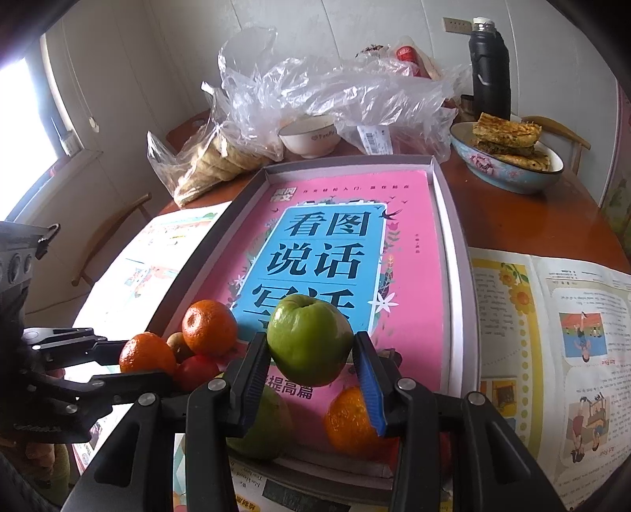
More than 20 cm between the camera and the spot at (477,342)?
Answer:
No.
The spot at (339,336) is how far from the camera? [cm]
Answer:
Around 10.5 cm.
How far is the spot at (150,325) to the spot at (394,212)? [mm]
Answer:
It's about 244 mm.
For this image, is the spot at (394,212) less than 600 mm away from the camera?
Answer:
Yes.
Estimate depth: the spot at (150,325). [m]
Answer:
0.166 m from the camera.
